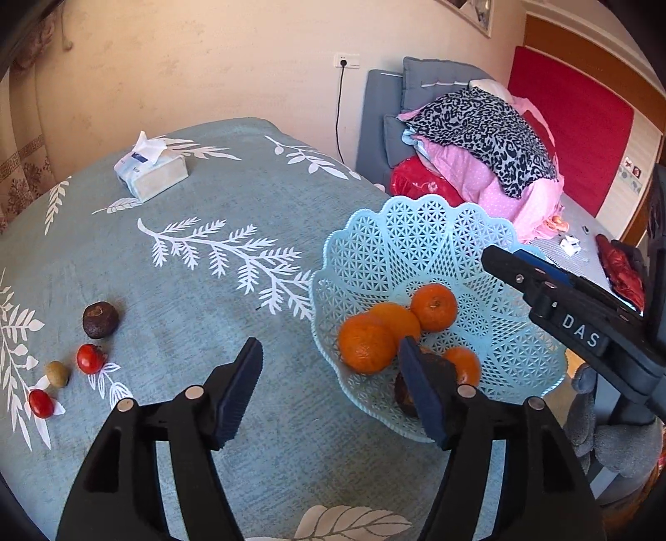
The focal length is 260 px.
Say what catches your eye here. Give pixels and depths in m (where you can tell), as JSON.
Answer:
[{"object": "light-blue lattice basket", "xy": [421, 237], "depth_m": 0.245}, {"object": "dark brown fruit", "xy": [405, 397]}]

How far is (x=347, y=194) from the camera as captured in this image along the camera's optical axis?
0.325m

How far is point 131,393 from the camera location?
0.141 metres

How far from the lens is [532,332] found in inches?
6.58

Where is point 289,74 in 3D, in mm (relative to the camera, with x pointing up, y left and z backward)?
(987, 202, -965)

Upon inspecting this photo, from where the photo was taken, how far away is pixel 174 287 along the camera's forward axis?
8.40 inches

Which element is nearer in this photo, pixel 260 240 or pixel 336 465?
pixel 336 465

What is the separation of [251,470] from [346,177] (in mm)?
362

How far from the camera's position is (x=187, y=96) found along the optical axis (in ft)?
2.528

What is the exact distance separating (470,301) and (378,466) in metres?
0.168

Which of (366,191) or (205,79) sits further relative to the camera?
(205,79)

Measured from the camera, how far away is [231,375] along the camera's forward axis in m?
0.083

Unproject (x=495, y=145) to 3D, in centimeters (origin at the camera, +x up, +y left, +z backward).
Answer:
(59.4, -75.6, -88.4)

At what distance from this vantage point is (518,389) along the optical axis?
138 mm

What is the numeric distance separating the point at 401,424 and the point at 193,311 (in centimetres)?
18.5

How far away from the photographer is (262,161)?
38.5cm

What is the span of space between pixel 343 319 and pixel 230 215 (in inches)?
7.78

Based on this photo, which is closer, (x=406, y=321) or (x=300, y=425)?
(x=300, y=425)
